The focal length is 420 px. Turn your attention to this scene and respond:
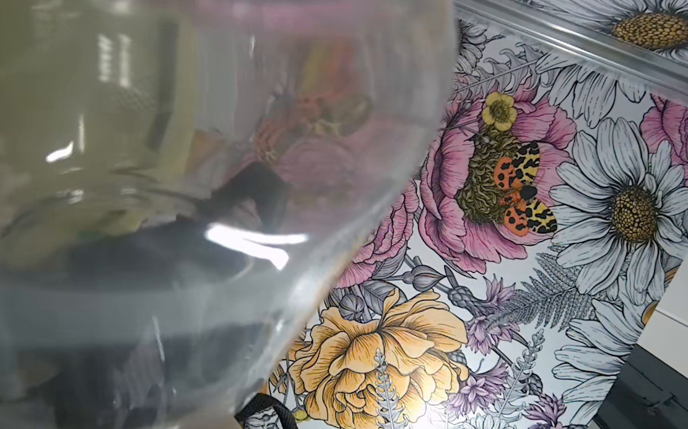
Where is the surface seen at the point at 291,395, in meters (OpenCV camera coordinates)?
(-0.117, 0.369, 0.880)

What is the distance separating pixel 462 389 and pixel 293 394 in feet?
1.157

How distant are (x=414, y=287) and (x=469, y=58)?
1.338ft

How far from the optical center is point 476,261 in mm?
812

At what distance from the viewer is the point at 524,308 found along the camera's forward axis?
32.28 inches

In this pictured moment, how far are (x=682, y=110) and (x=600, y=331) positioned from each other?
394 mm

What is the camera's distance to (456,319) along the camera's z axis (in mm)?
831

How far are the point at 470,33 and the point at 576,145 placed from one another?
26.7cm

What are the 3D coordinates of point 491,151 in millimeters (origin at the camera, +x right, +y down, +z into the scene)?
(266, -106, 786)

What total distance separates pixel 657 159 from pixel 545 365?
0.406 m

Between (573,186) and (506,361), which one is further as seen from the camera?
(506,361)

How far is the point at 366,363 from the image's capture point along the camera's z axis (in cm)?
85.7

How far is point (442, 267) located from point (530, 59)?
1.254ft

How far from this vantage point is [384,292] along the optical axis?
83.1cm

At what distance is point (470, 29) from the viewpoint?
0.766m

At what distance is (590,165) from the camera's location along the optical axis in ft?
2.561

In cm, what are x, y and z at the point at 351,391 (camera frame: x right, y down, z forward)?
(1.3, 35.2, 86.9)

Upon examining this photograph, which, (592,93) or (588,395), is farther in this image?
(588,395)

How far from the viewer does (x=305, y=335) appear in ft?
2.807

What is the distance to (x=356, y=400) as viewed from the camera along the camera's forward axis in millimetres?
871
